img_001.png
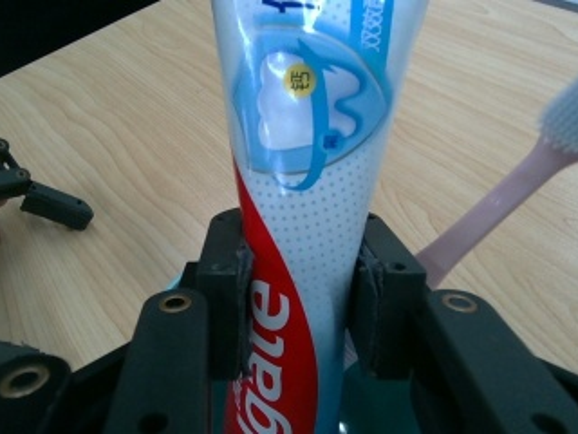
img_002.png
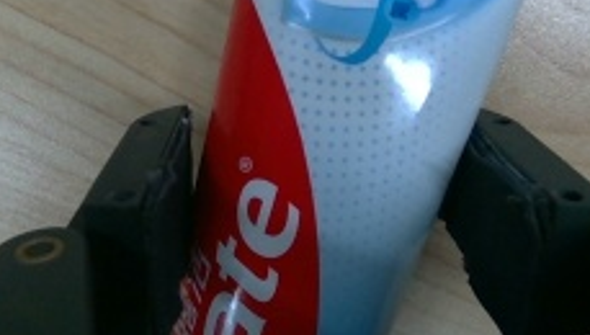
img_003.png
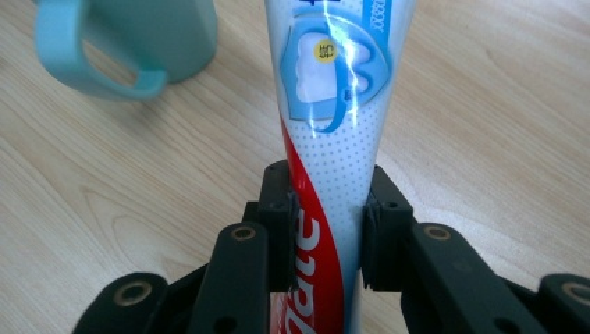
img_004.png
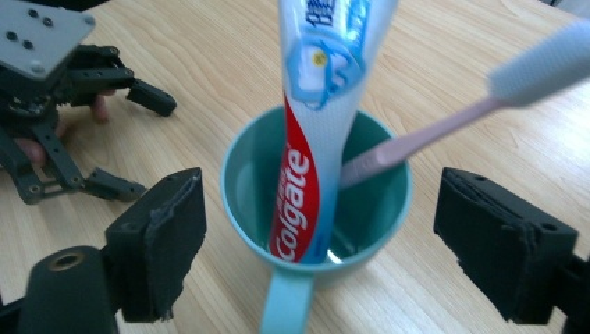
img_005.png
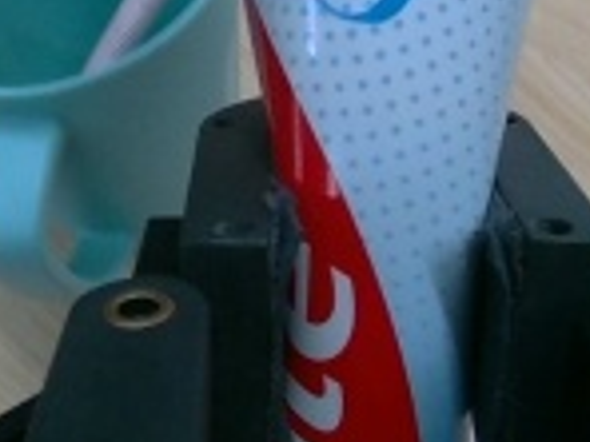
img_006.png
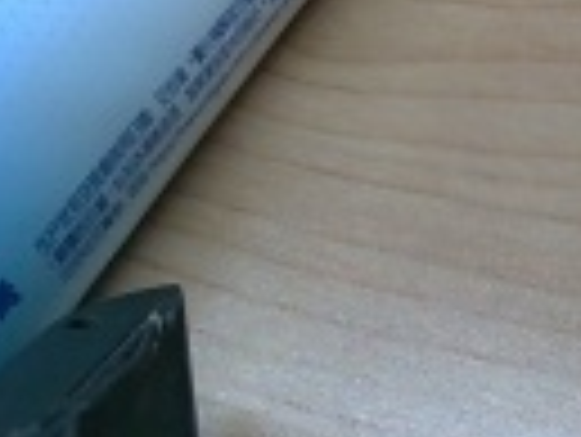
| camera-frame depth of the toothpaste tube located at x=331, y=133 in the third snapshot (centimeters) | 7.6 |
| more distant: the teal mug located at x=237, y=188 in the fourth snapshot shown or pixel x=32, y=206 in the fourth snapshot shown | pixel x=32, y=206 in the fourth snapshot shown |
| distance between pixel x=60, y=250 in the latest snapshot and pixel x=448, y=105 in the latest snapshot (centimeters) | 5.2 |
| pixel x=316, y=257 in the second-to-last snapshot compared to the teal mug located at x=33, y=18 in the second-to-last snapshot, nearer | pixel x=316, y=257 in the second-to-last snapshot |
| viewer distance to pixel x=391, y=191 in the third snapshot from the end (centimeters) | 15.5 |
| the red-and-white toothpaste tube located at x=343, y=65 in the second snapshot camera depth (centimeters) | 6.7 |
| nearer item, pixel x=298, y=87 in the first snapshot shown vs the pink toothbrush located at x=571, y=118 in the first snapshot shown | pixel x=298, y=87 in the first snapshot shown |
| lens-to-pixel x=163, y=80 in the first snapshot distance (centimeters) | 34.6 |
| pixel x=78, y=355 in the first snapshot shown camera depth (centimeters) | 20.4 |
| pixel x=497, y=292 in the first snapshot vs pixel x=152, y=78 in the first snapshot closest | pixel x=497, y=292 in the first snapshot |
